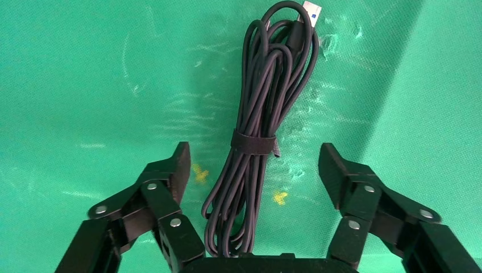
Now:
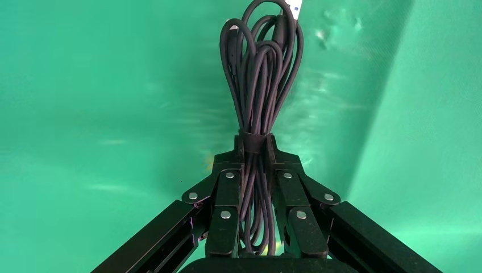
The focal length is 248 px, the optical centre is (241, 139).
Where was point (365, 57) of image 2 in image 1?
[365, 68]
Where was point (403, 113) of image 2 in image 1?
[401, 129]
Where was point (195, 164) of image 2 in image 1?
hidden
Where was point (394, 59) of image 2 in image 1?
[395, 72]
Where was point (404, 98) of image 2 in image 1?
[403, 114]
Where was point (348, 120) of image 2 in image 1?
[344, 135]
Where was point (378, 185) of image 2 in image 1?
hidden
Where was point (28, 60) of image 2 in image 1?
out of view
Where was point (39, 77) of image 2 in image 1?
out of view
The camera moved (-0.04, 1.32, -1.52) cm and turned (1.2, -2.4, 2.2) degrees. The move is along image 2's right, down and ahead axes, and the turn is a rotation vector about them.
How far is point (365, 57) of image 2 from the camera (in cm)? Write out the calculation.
Match in image 1: (365, 68)
Lens distortion: small
With the camera's turn undone = (365, 68) rotated by (-1.2, 2.4, -2.2) degrees = (375, 67)
Disparity in x = 375 - 365 = 10 px
Pixels from centre = 375 - 241 = 134 px
Depth = (focal length * move right - pixels from centre * move ahead) / disparity = (248 * (-0.04) - 134 * (-1.52)) / 10 = (-9.92 - (-203.68)) / 10 = 193.76 / 10 = 19.4 cm
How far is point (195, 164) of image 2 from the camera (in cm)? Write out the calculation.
Match in image 1: hidden, so can't triangulate
Depth by eye ~ 22.4 cm
